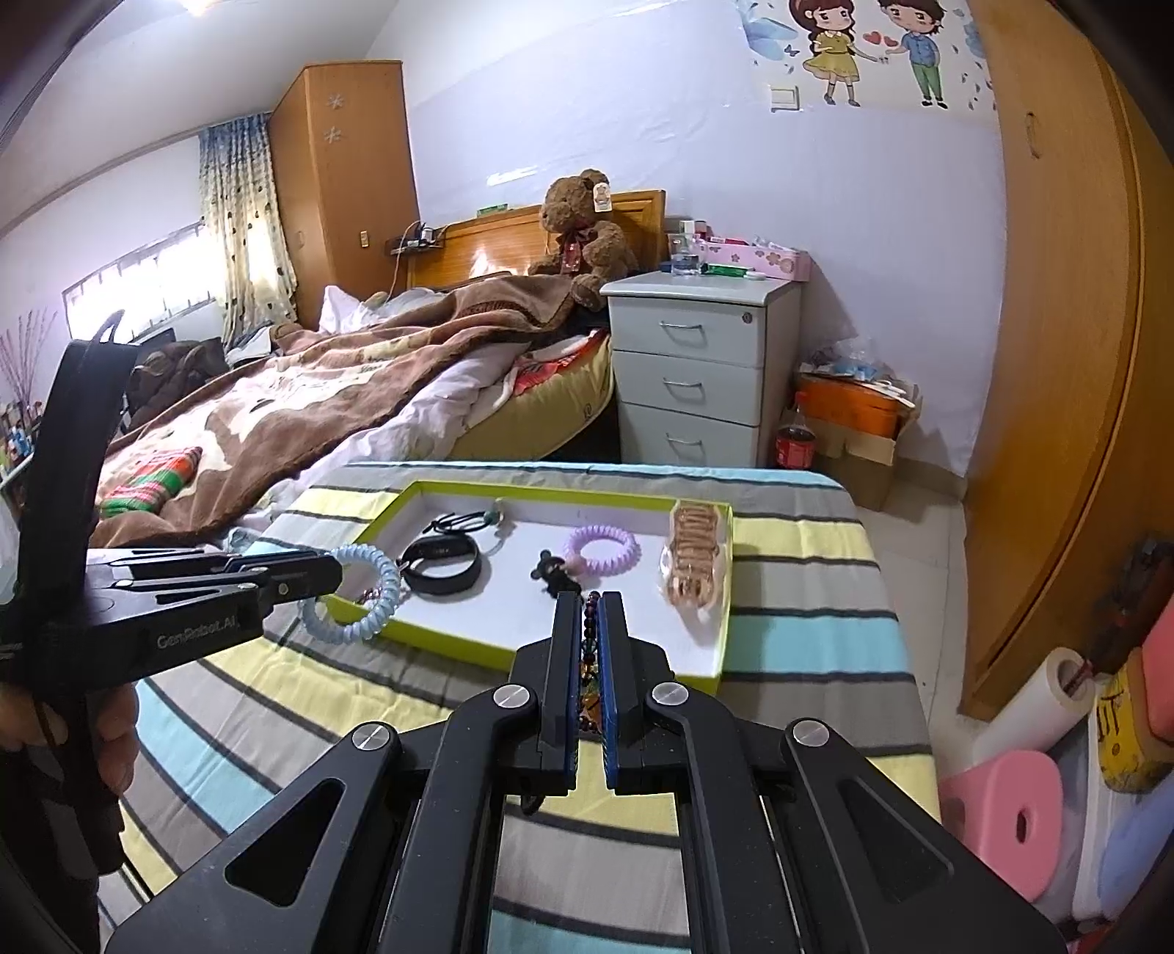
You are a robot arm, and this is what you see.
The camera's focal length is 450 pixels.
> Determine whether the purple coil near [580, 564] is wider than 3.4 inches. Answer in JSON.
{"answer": false}
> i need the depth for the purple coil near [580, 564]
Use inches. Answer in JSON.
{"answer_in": 12.0}
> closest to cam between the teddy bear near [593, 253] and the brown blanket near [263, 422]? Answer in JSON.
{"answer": "brown blanket"}
